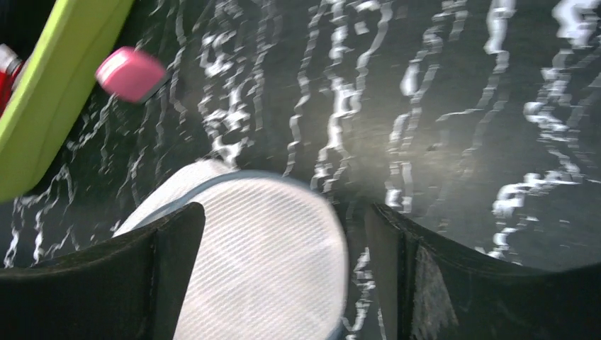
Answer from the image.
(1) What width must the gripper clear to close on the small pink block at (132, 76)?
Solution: 5.1 cm
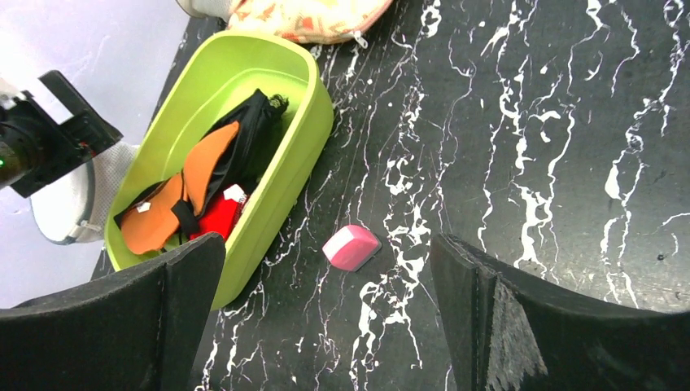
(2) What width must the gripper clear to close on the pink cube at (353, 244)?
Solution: 4.6 cm
